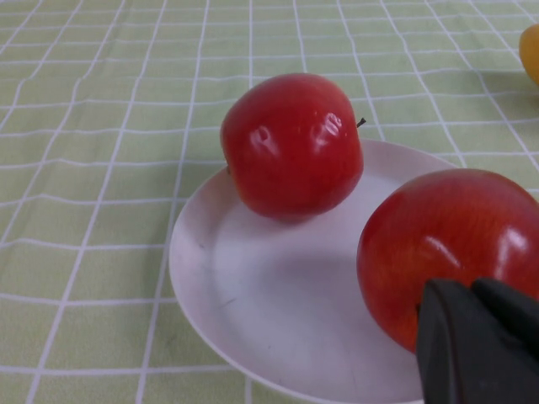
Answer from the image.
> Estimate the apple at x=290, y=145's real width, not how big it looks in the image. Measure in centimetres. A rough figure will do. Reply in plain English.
For the apple at x=290, y=145, the width is 7 cm.
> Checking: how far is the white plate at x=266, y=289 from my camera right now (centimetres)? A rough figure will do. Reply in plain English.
The white plate at x=266, y=289 appears at a camera distance of 27 cm.
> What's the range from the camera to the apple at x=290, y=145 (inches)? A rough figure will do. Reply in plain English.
The camera sees the apple at x=290, y=145 at a depth of 10 in.
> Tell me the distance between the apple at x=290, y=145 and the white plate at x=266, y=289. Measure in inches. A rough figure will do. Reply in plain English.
The distance separating the apple at x=290, y=145 and the white plate at x=266, y=289 is roughly 3 in.
